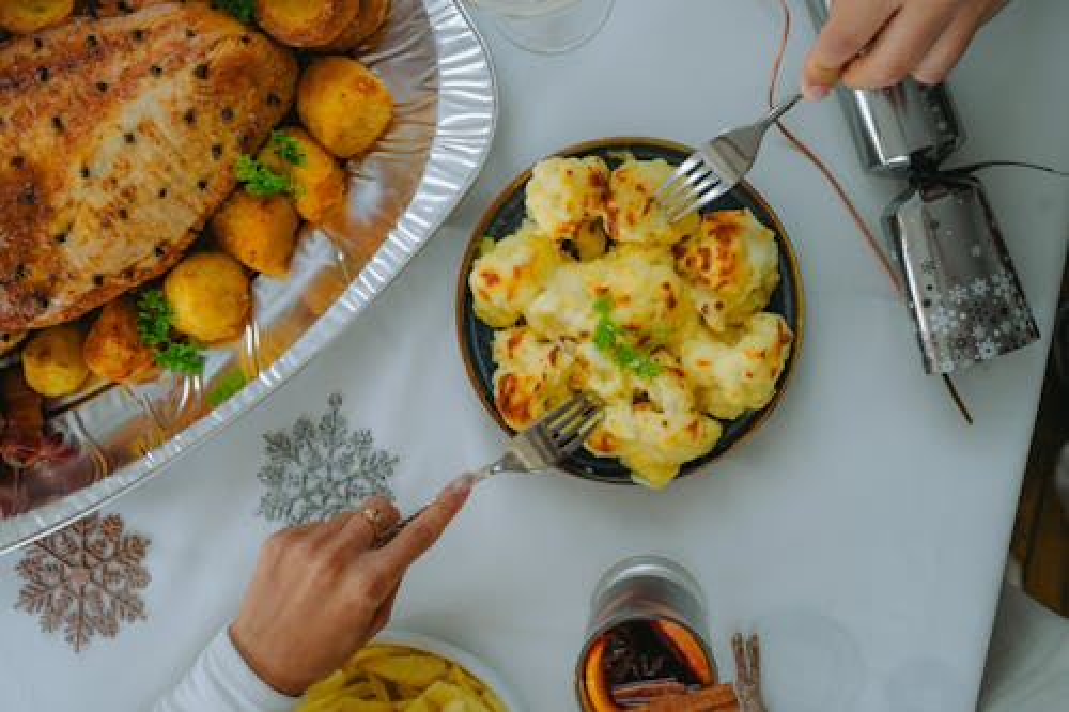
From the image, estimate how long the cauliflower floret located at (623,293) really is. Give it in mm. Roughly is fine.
81 millimetres
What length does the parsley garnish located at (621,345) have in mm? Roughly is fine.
47 millimetres
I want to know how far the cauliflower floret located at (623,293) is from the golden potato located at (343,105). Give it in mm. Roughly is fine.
182 millimetres
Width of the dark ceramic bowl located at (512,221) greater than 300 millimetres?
nope
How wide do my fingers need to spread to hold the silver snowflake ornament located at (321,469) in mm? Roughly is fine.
75 millimetres
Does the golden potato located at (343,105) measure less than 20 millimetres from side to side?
nope
